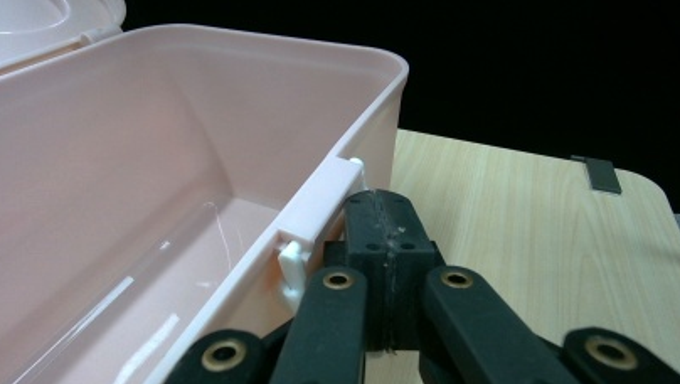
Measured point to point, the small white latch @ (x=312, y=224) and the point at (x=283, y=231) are 0.2 in apart.
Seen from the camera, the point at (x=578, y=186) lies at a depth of 11.6 in.
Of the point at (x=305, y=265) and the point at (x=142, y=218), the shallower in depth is the point at (x=305, y=265).
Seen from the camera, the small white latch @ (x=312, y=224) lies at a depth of 2.9 in.
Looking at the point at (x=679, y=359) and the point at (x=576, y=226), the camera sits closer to the point at (x=679, y=359).
